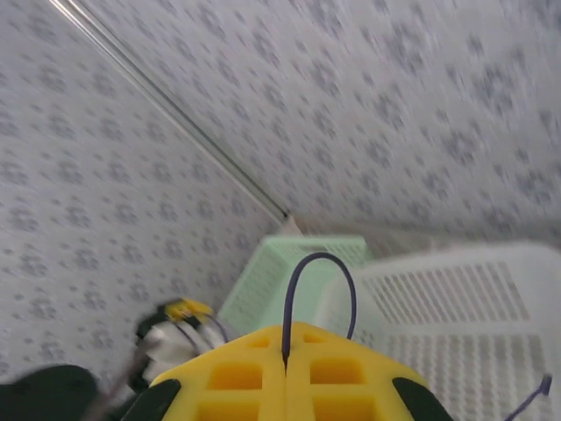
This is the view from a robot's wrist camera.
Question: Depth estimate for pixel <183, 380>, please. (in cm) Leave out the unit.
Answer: 6.4

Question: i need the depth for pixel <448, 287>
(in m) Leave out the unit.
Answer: 0.372

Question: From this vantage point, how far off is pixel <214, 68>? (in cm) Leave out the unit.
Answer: 54.0

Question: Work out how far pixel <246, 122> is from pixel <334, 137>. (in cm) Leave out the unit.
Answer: 19.6

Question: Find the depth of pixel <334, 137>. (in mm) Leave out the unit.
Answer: 503

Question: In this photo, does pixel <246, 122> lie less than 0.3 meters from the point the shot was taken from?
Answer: No.

